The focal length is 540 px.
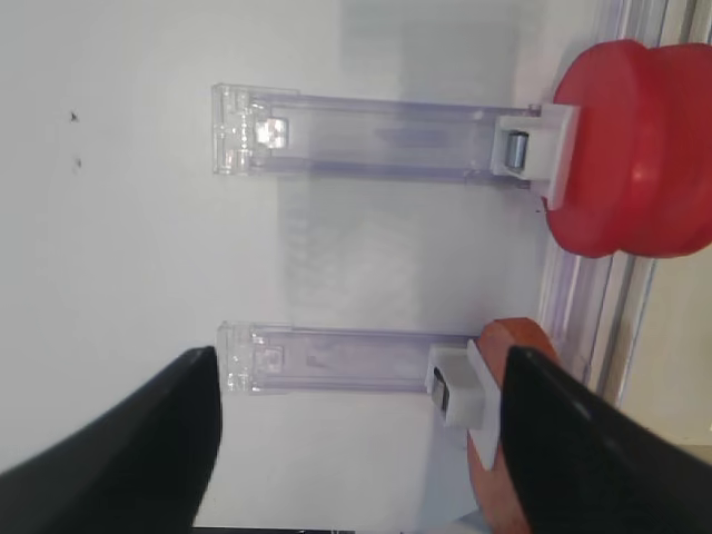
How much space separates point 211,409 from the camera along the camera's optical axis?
113 mm

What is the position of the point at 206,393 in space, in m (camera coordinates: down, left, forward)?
(0.030, 0.030, 0.109)

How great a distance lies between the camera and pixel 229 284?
26.8 centimetres

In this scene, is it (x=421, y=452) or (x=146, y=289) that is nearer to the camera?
(x=146, y=289)

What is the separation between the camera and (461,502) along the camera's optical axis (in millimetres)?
315

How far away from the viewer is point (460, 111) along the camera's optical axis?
24.8 centimetres

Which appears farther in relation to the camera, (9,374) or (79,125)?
(9,374)

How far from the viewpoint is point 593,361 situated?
0.29 metres

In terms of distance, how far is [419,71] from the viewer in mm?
242

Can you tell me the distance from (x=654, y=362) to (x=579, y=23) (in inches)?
6.97

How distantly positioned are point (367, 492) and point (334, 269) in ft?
0.44

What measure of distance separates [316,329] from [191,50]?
0.14 meters

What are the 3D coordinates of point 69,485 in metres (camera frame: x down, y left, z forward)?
(0.030, 0.035, 0.068)

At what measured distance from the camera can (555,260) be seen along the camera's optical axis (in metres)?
0.27

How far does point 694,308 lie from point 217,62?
26.3 cm

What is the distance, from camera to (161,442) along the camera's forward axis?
0.291 feet

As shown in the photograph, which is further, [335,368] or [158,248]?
[335,368]
